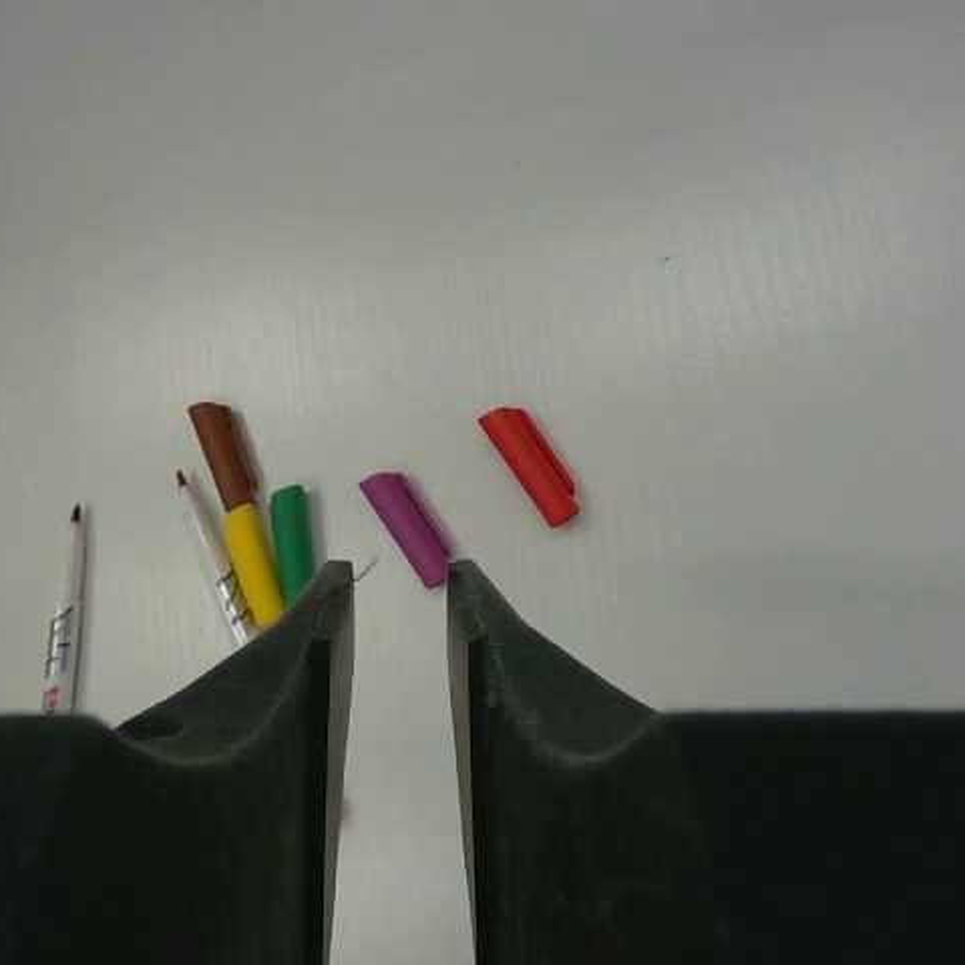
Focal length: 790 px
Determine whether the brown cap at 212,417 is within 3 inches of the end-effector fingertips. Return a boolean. False
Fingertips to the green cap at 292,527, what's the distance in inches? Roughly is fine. Around 5 inches.
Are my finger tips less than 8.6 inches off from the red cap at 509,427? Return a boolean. True
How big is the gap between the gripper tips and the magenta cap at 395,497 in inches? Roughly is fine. Around 4 inches.
